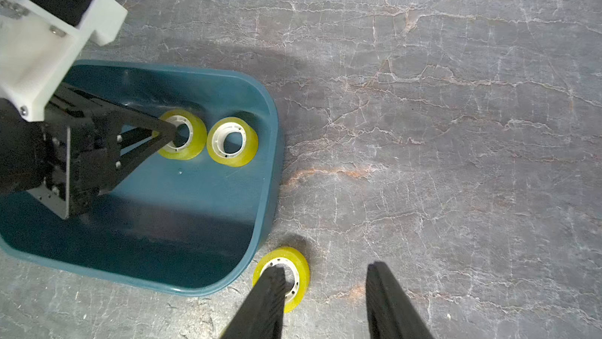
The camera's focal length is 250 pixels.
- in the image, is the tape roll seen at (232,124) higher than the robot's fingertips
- Yes.
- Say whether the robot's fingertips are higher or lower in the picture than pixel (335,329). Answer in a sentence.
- In the picture, the robot's fingertips appear higher than pixel (335,329).
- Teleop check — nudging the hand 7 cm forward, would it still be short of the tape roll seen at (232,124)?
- yes
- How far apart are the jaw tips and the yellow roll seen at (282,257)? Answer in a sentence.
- Distance from the claw tips to the yellow roll seen at (282,257) is estimated at 14.2 cm.
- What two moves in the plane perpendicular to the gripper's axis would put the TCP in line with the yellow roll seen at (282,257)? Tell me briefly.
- Go 4.0 cm left and 9.7 cm down.
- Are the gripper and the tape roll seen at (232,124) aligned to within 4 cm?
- no
